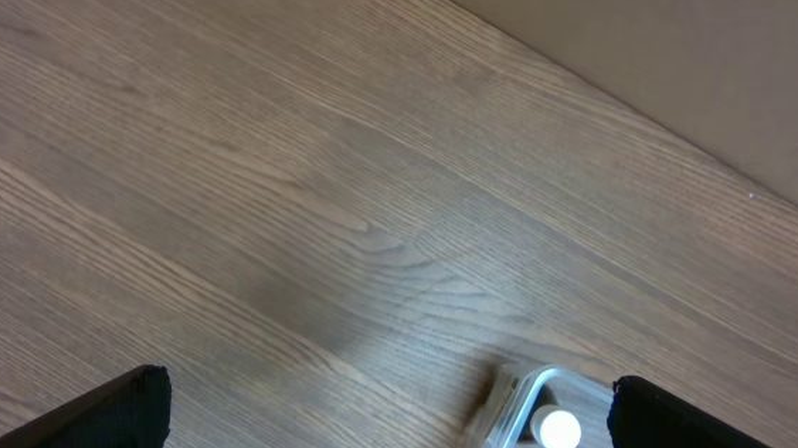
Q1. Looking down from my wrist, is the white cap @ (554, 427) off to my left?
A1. No

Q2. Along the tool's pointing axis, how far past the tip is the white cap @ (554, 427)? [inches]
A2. 6.3 in

